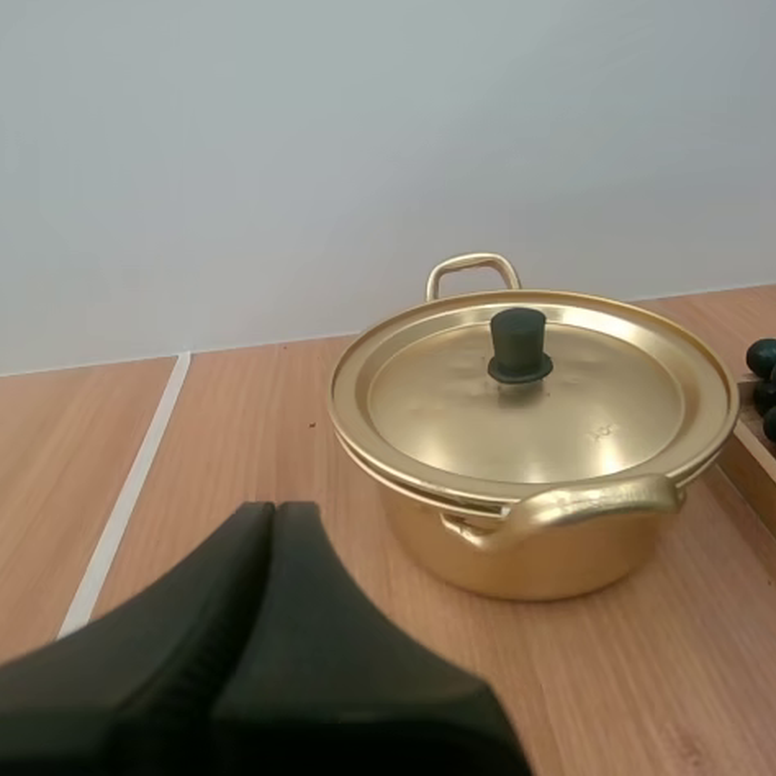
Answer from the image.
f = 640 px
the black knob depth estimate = 10 in
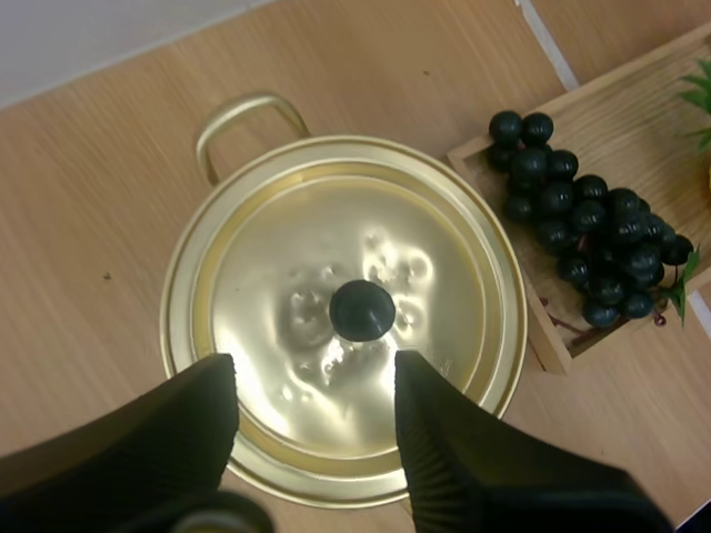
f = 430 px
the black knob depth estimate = 7 in
